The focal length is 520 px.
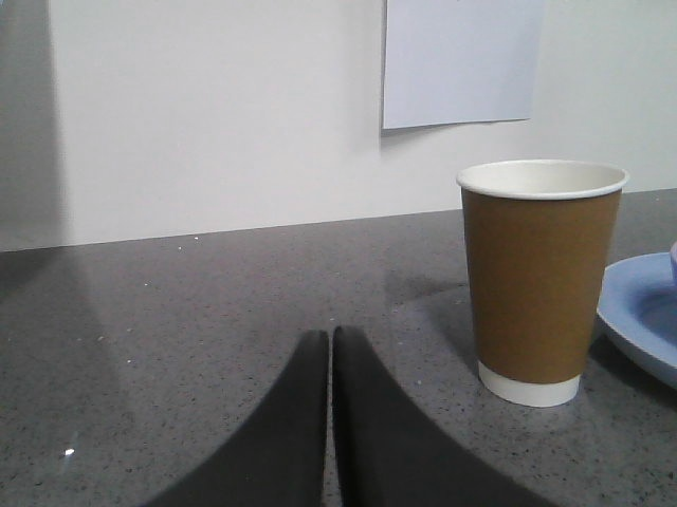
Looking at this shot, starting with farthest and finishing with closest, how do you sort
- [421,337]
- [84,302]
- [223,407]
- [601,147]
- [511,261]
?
1. [601,147]
2. [84,302]
3. [421,337]
4. [223,407]
5. [511,261]

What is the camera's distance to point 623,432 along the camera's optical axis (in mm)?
274

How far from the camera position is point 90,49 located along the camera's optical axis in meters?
0.586

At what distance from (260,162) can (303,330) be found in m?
0.308

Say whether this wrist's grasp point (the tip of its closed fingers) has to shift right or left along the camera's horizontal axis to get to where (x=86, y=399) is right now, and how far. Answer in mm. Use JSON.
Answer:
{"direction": "left", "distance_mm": 153}

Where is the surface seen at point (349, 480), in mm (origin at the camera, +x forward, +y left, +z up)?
(83, -3, -39)

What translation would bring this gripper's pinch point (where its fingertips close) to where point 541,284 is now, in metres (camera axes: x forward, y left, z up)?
(0.154, -0.111, 0.002)

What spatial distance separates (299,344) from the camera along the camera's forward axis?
10.3 cm

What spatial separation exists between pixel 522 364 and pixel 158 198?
49.4cm

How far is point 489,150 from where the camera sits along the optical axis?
686mm

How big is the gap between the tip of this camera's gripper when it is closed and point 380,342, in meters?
0.264

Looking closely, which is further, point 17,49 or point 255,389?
point 17,49

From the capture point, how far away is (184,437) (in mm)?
290

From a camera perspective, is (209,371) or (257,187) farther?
(257,187)

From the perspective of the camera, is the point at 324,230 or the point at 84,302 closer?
the point at 84,302

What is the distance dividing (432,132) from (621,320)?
37.1cm

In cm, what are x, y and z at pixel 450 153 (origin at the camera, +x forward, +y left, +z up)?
(68.0, -16.0, 10.2)

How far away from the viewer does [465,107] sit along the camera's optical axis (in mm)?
657

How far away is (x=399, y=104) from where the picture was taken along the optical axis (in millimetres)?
634

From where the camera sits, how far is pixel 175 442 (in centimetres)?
28.6

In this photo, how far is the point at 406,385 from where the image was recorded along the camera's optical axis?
0.324m

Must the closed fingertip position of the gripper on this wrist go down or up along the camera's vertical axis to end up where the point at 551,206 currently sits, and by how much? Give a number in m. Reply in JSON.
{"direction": "up", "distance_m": 0.043}

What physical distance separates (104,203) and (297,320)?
13.97 inches

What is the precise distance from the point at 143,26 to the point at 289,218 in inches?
11.03

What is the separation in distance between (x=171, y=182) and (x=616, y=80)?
0.584 metres

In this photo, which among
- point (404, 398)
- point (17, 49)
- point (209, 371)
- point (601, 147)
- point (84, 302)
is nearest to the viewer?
point (404, 398)

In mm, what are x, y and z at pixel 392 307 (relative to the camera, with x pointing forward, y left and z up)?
(429, -54, -63)
